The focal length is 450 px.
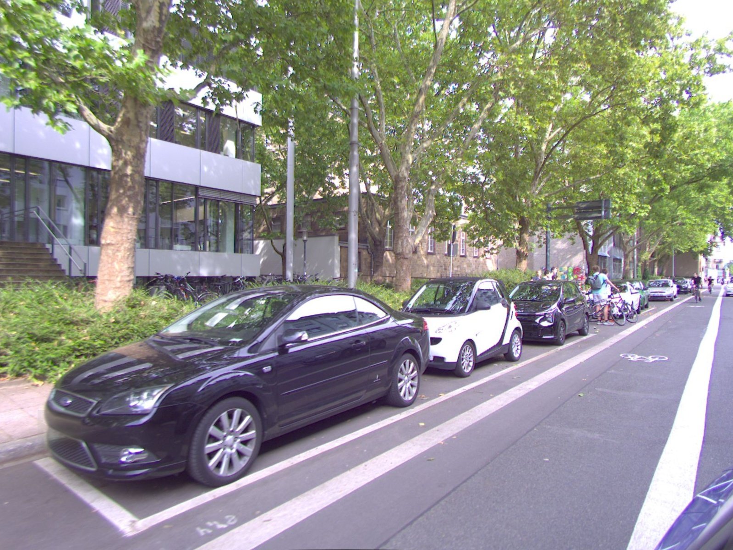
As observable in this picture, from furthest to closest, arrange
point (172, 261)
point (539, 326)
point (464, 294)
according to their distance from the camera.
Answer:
point (172, 261), point (539, 326), point (464, 294)

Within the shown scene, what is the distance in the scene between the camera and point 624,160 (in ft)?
76.6

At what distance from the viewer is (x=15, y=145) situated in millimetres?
15749

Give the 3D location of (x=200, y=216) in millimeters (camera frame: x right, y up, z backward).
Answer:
(-9688, 3313, -26138)

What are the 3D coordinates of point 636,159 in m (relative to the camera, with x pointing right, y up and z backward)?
(13.24, 5.47, -22.93)

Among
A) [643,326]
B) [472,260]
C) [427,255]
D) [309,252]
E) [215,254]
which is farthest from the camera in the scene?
[472,260]

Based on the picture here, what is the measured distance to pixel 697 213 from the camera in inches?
1602

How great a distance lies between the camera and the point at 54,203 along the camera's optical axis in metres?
17.9

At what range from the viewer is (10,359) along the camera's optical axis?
5476 millimetres

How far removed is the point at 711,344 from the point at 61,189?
2224 centimetres

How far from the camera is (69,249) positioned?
37.6 ft

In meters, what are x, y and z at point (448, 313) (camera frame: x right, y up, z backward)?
(1.31, -0.59, -7.39)

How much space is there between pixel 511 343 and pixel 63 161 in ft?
57.9

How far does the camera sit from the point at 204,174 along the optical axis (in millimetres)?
21815

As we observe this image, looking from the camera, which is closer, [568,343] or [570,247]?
[568,343]

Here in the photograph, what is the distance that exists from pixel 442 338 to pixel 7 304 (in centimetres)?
660

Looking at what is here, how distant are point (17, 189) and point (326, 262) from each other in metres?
19.9

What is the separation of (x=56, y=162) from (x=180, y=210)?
33.6 ft

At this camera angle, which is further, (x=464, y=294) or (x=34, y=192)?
(x=34, y=192)

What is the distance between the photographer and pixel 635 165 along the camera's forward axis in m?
22.1

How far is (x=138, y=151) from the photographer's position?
695 centimetres

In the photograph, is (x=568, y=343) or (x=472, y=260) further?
(x=472, y=260)

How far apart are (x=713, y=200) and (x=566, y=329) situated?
40977mm
